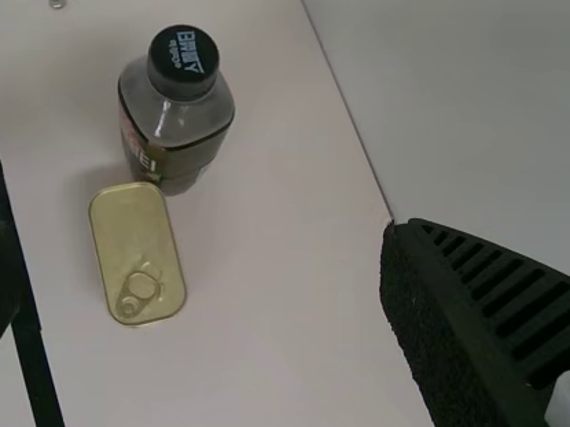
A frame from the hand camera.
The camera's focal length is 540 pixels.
(1) What's the actual width across the black cap?
A: 27.9cm
B: 14.5cm
C: 3.9cm
D: 7.5cm
Solution: C: 3.9cm
(2) Length of the straight line joining the dark bottle near (176, 100) and the black cap near (183, 52)?
A: 2.7cm
B: 6.0cm
Solution: A: 2.7cm
